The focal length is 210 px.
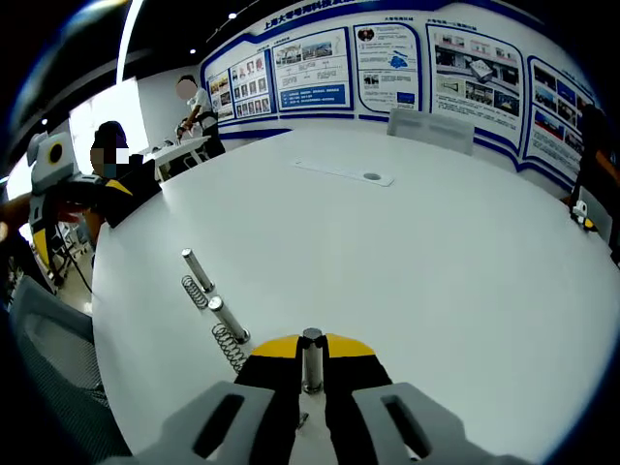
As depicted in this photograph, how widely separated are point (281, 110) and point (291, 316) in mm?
3025

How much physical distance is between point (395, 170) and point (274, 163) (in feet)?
1.103

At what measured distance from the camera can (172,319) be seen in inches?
7.01

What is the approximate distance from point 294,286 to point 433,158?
641mm

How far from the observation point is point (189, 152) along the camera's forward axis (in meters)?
1.911

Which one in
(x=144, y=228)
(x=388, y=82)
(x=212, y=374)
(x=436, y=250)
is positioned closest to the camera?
(x=212, y=374)

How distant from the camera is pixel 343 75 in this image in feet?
5.500

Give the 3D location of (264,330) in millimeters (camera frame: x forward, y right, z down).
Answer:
(172, -45, 84)

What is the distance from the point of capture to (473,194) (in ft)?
1.178

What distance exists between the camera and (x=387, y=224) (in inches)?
11.23

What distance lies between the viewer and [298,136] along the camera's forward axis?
90.2 centimetres

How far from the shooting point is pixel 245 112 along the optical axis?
2916 millimetres

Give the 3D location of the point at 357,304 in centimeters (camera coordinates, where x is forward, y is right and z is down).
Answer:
(18.7, 4.3, 6.2)

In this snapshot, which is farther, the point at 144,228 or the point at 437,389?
the point at 144,228

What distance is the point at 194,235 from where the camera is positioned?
11.98 inches

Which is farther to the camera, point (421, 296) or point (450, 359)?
point (421, 296)

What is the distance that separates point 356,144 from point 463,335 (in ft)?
2.282
